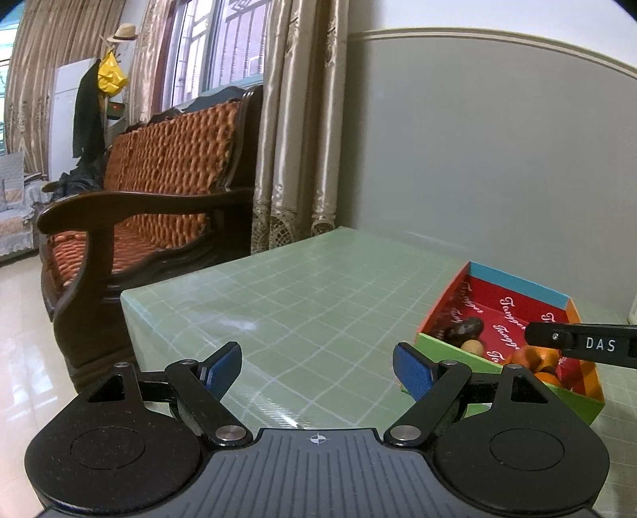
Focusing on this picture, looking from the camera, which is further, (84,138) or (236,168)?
(84,138)

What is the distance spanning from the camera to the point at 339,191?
78.6 centimetres

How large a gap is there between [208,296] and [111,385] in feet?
0.901

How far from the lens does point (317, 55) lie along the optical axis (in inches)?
23.83

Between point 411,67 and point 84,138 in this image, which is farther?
point 84,138

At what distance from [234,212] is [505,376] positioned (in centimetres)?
78.8

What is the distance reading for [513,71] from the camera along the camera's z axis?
0.425 meters

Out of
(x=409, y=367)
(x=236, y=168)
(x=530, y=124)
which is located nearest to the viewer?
(x=409, y=367)

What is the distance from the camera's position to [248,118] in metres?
0.746

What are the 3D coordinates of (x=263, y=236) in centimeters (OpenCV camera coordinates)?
(-13.7, -10.1, 74.6)

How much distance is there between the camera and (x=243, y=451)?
0.178 ft

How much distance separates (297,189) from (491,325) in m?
0.545

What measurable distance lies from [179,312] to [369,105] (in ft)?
2.175

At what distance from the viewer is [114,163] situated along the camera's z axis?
4.745ft

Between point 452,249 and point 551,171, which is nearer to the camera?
point 551,171

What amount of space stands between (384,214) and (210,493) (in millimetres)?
734

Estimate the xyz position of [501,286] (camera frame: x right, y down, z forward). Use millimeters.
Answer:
(258, 15, 359)

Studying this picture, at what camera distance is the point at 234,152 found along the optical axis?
0.783 m

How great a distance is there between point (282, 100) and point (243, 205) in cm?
30.4

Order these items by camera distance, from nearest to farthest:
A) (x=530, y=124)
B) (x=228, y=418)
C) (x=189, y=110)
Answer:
(x=228, y=418) → (x=530, y=124) → (x=189, y=110)

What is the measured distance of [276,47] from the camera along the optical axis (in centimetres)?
58.2

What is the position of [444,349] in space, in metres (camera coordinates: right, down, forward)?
(0.090, 0.052, 0.192)

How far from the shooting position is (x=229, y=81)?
1221 mm
